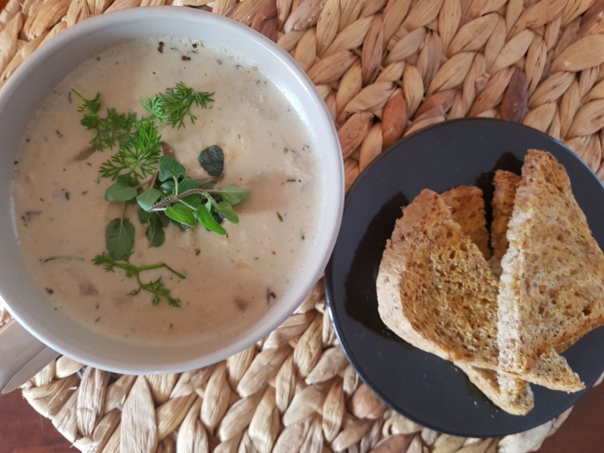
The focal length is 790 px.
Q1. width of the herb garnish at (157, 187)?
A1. about 5.3 cm

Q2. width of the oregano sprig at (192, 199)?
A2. about 3.0 cm

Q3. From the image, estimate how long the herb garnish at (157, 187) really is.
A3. about 7.8 cm

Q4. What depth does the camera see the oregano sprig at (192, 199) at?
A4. about 29.4 cm

